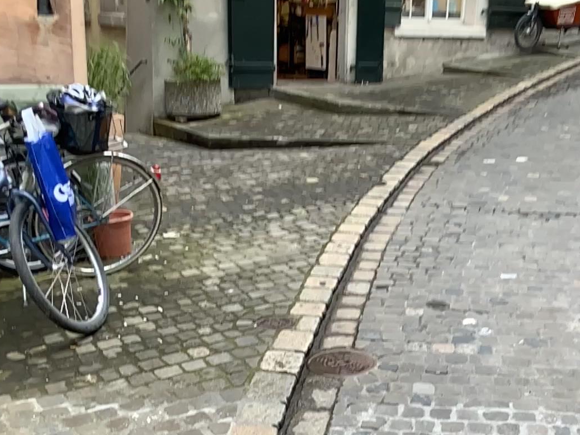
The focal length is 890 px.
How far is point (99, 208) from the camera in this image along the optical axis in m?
4.75

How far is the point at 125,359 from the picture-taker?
3.78 meters

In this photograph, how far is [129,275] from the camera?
4837 millimetres

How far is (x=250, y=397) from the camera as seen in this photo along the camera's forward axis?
11.0 feet

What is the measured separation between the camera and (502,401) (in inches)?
132

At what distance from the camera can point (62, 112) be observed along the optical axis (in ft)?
14.3

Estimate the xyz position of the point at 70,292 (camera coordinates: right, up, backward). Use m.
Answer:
(-1.11, -0.38, -4.58)

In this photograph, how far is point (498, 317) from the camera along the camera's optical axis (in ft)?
13.8

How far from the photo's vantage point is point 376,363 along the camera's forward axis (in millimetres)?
3740

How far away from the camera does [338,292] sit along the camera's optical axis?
4560 millimetres
